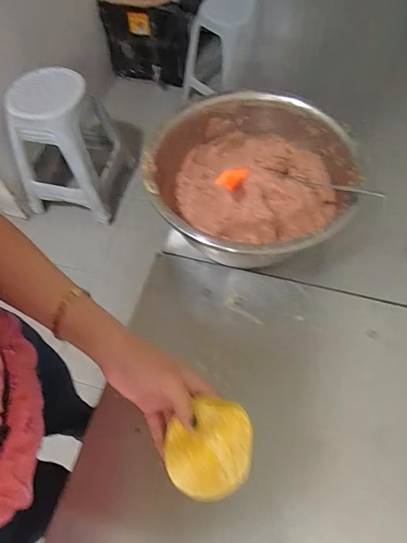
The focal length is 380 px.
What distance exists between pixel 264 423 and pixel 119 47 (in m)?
1.922

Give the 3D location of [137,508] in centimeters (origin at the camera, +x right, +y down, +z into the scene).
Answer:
(-7.3, 26.1, 42.6)

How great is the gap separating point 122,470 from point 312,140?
1.709 ft

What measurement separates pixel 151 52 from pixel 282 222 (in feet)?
5.271

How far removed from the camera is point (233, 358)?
49.9 centimetres

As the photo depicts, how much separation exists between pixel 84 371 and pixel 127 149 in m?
0.939

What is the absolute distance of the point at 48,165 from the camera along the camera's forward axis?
1592mm

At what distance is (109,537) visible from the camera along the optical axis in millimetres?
408

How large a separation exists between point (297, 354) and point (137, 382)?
0.227 meters

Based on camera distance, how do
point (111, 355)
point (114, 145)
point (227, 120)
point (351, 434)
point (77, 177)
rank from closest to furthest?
point (111, 355) < point (351, 434) < point (227, 120) < point (77, 177) < point (114, 145)

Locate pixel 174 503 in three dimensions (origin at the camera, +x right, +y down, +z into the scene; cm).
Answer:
(-3.3, 25.7, 43.3)

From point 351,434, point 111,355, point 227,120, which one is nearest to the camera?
point 111,355

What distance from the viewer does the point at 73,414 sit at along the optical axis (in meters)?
0.775

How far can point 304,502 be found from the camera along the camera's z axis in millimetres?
428

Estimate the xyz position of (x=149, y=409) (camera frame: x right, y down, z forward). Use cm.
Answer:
(-5.6, 14.2, 39.5)

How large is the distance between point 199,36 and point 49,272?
63.52 inches

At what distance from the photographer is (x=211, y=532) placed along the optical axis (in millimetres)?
419

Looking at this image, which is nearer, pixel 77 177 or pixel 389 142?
pixel 389 142

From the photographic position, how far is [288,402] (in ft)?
1.566

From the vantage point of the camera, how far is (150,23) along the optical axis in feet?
5.458

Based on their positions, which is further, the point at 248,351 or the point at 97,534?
the point at 248,351

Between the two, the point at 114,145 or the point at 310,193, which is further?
the point at 114,145

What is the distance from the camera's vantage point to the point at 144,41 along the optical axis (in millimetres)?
1716
